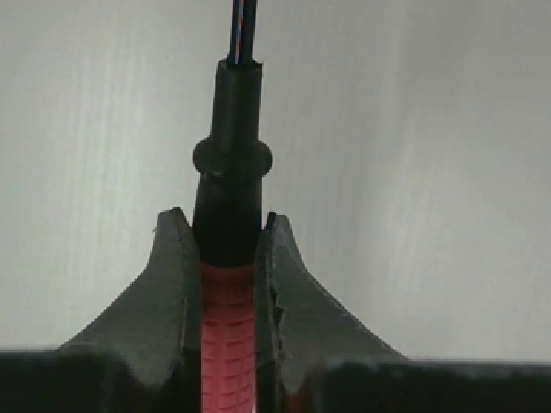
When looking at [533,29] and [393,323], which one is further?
[393,323]

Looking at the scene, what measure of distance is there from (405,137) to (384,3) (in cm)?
5.7

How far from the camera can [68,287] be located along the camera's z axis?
329 millimetres

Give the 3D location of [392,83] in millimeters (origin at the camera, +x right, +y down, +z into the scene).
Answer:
(49, -52, 281)

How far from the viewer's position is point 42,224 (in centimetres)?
31.9

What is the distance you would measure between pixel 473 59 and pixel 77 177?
0.606 feet

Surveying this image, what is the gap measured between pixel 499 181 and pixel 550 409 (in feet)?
0.885

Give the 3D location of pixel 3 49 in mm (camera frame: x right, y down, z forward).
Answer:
(-124, -72, 292)

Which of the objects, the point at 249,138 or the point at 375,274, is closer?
the point at 249,138

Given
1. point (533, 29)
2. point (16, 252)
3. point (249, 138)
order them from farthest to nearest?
point (16, 252)
point (533, 29)
point (249, 138)

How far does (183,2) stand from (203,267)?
19.8cm

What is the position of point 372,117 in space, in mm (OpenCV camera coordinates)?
(41, -39, 287)

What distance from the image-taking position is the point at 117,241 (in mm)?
318

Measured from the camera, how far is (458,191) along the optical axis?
0.294 m

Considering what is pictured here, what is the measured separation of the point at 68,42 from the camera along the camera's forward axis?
28.8cm

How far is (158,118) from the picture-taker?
0.970 ft

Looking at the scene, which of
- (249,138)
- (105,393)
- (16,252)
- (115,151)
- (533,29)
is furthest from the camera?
(16,252)

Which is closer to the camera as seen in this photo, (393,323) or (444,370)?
(444,370)

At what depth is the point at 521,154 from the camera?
0.286m

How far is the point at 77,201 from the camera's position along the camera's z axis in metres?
0.313

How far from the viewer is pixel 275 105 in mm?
289

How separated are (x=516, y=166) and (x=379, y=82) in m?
0.069
